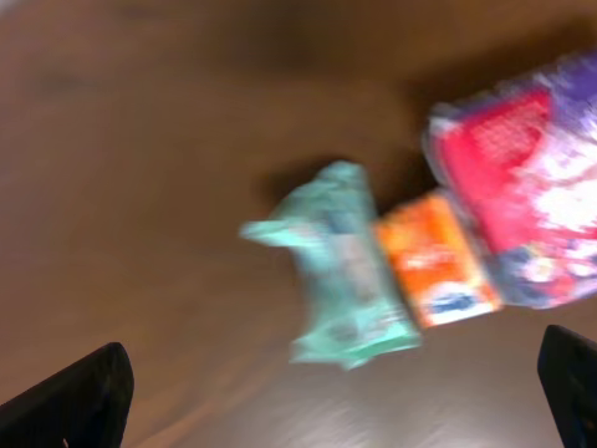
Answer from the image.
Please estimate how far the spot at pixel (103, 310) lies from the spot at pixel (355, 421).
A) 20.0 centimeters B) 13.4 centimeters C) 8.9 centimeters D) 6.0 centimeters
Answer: A
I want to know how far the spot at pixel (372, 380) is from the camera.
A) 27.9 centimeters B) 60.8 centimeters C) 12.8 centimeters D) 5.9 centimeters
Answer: A
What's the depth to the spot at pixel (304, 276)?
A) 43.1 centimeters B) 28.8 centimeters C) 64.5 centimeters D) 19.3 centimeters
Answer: B
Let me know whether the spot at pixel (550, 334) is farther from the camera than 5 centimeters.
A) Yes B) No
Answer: A
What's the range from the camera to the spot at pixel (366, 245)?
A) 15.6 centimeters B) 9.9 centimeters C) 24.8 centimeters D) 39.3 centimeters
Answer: C
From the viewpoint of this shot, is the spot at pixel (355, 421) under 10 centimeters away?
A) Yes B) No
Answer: B
